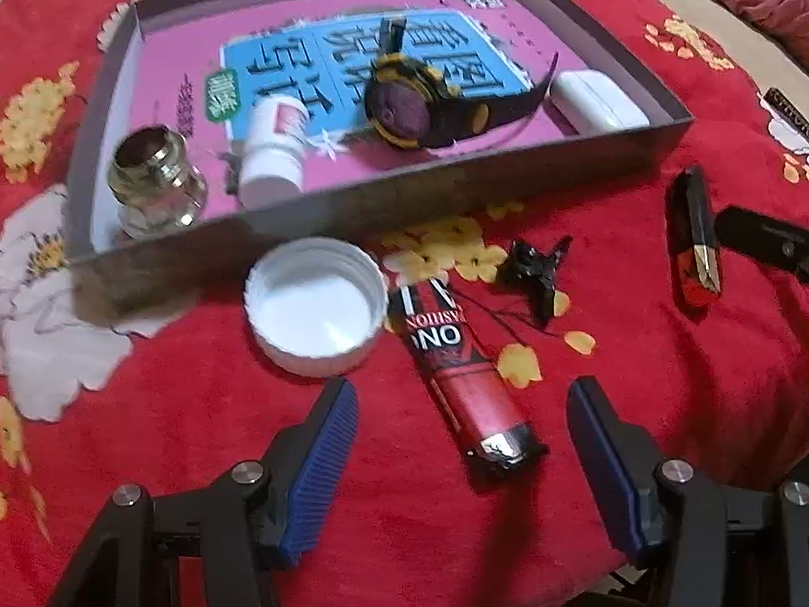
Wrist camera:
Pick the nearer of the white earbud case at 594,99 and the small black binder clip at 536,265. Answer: The small black binder clip
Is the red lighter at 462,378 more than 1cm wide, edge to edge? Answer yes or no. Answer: Yes
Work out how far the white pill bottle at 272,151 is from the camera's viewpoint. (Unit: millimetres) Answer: 150mm
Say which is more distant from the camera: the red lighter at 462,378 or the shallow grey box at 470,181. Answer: The shallow grey box
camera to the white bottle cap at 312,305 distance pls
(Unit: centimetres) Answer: 15.0cm
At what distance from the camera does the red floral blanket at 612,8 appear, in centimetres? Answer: 36.7cm
